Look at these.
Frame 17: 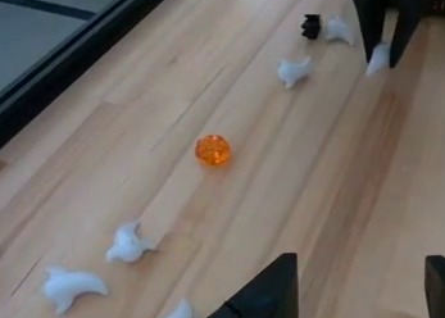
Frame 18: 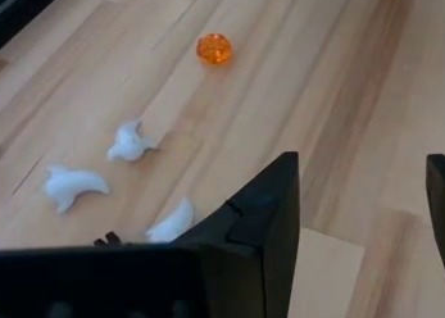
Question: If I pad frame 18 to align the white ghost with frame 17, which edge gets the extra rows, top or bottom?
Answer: top

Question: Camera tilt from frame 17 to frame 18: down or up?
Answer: down

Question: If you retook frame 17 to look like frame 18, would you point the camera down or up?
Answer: down

